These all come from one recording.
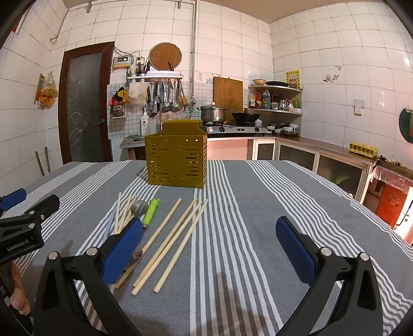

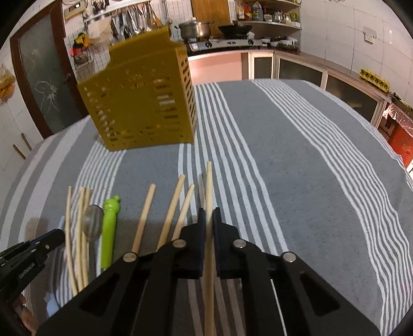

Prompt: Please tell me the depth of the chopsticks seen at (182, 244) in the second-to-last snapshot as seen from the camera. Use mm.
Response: About 207 mm.

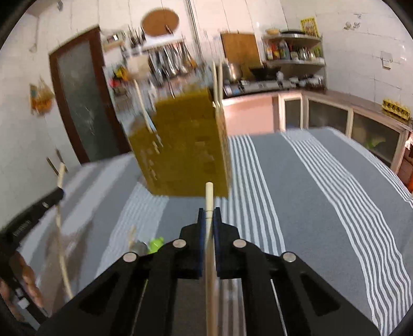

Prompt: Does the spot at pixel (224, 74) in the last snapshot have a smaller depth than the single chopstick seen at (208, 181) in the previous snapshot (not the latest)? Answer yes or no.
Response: No.

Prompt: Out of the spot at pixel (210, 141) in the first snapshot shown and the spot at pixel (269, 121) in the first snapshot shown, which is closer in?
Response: The spot at pixel (210, 141) in the first snapshot shown.

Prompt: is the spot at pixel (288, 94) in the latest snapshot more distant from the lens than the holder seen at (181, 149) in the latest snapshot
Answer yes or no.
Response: Yes.

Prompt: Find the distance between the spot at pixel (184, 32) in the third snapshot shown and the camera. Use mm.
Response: About 1169 mm.

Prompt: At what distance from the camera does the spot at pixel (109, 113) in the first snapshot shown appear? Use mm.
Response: About 1413 mm.

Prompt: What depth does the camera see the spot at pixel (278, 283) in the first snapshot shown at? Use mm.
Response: About 138 mm.

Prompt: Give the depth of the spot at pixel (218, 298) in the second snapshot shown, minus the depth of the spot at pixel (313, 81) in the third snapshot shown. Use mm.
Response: -1197 mm.

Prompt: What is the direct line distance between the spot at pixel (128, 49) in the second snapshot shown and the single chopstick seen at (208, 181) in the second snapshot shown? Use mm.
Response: About 238 mm.

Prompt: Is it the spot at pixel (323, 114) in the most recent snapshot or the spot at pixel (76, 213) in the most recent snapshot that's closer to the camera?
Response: The spot at pixel (76, 213) in the most recent snapshot.

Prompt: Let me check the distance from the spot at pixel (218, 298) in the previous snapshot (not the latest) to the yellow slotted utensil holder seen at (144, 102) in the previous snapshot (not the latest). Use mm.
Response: About 220 mm.

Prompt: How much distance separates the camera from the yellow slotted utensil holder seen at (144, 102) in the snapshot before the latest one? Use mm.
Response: About 182 mm.

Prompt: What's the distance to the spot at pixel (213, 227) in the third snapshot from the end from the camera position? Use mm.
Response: About 252 mm.

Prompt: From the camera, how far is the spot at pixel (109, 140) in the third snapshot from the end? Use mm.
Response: About 1496 mm.

